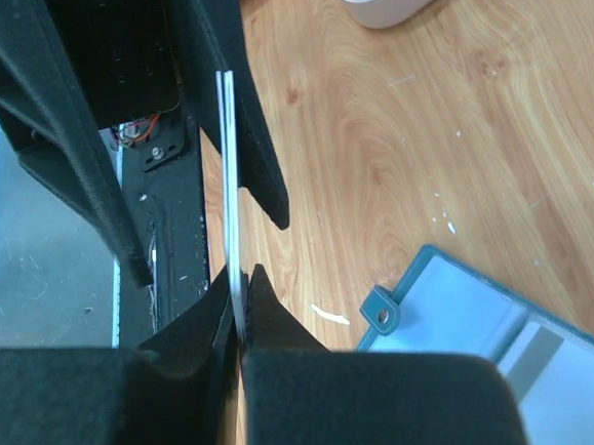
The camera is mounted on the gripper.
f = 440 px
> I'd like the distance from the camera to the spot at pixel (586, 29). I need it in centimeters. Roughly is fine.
30 cm.
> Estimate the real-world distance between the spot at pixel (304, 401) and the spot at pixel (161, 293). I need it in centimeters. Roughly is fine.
42 cm.
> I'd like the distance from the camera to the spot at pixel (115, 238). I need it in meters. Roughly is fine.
0.10 m.
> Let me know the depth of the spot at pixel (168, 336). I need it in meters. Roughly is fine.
0.08 m.
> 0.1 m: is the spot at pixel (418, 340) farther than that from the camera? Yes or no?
Yes.
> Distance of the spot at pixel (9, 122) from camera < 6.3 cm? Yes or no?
No.
